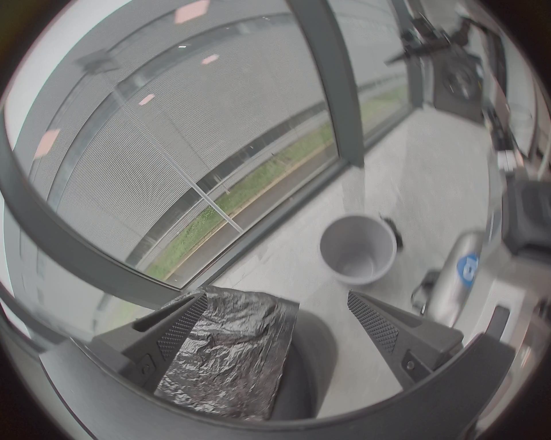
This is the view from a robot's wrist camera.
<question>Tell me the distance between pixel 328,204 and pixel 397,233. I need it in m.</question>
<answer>0.376 metres</answer>
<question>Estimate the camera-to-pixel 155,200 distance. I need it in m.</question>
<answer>0.525 metres</answer>
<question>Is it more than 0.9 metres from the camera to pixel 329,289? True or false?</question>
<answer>False</answer>
